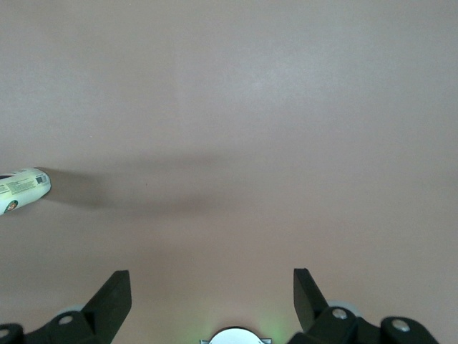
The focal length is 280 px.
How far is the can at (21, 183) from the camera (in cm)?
59.3
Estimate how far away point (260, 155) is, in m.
0.61
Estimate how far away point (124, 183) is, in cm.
62.7
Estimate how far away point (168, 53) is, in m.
0.56
